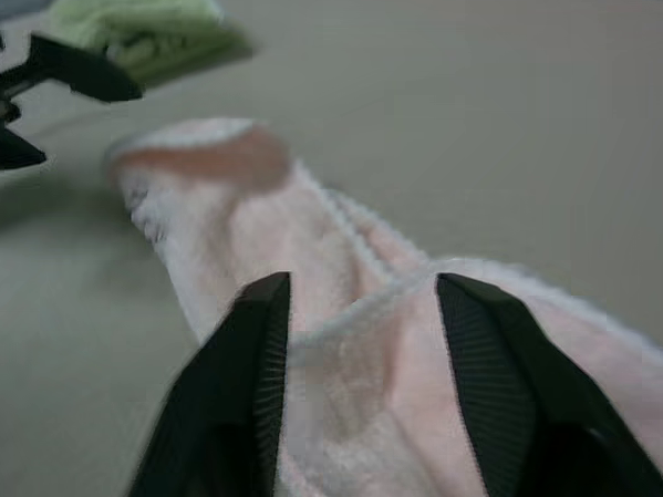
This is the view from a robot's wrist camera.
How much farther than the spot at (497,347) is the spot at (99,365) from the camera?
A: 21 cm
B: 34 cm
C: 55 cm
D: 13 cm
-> D
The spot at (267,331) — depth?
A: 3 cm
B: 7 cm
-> B
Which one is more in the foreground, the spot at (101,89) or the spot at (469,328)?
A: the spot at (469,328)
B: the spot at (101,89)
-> A
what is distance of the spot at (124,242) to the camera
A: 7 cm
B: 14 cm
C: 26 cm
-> C
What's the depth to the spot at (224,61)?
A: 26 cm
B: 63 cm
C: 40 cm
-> C
